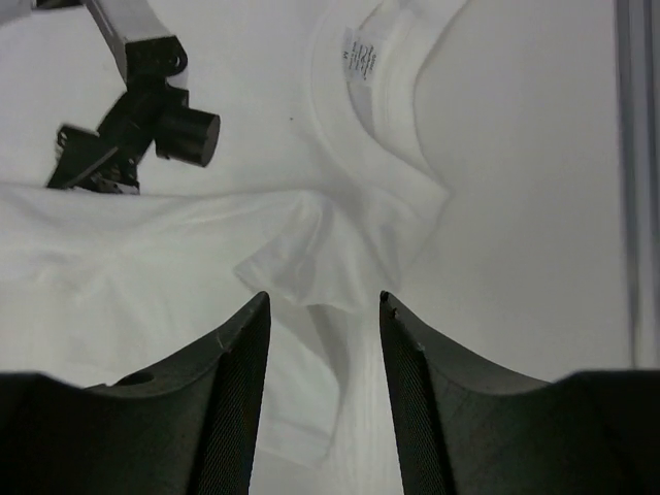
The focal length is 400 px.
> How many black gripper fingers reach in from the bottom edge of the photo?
Two
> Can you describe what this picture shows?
A white garment with a printed neck label lies partly folded on a pale surface, with black gripper fingers in the foreground and part of another robot arm at the upper left.
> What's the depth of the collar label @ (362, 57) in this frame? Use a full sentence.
The range from the camera to the collar label @ (362, 57) is 268 mm.
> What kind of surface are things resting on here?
A plain, pale flat surface
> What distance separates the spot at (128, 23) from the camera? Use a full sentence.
The estimated depth of the spot at (128, 23) from the camera is 268 mm.
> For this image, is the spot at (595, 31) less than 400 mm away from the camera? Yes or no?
yes
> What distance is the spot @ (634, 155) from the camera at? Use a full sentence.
The picture puts the spot @ (634, 155) at a depth of 266 mm.
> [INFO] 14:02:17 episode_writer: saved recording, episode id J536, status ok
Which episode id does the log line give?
The episode id in the log line is J536.
